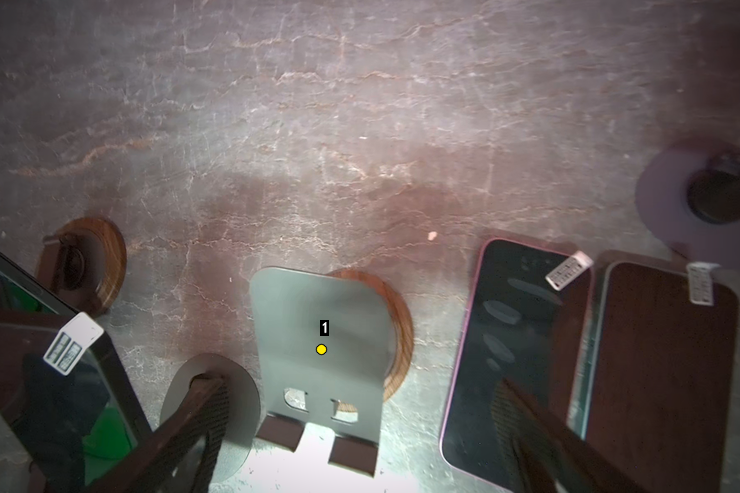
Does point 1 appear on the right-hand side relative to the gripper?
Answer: nope
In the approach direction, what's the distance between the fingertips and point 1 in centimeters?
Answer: 3.4 cm forward.
